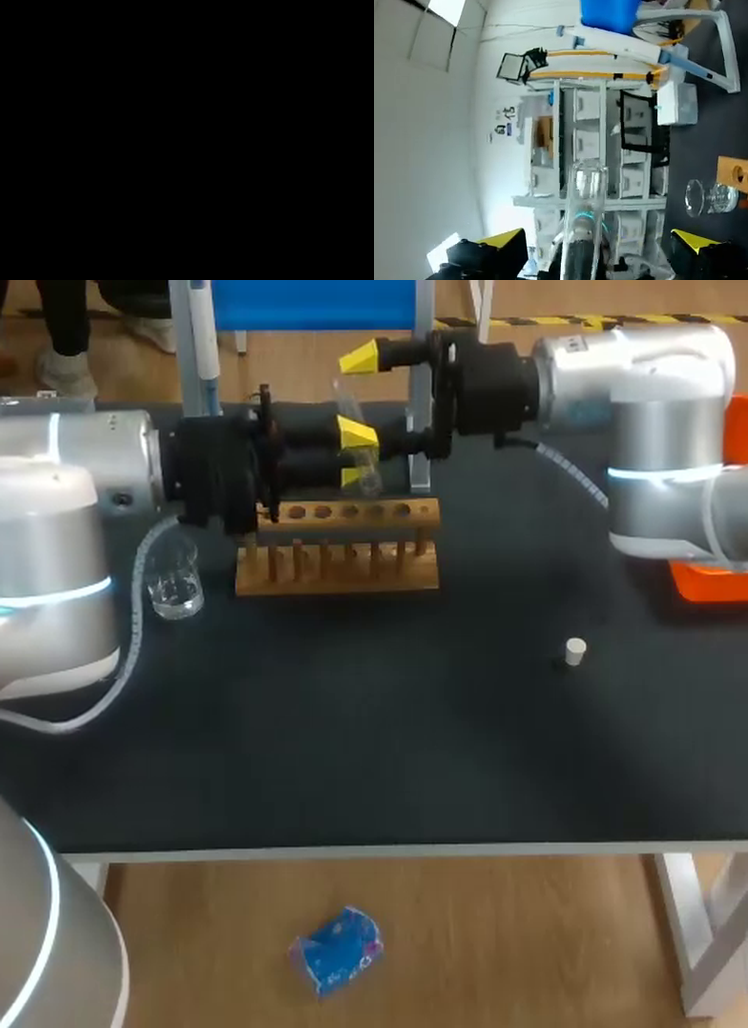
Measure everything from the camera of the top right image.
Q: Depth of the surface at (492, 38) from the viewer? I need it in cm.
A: 246.4
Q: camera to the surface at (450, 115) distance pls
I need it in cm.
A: 211.0
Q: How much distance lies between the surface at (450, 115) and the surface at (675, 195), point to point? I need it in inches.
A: 92.2
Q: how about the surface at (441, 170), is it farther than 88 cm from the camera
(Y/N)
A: Y
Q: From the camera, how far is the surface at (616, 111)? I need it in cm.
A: 208.2
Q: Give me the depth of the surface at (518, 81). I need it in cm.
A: 164.8
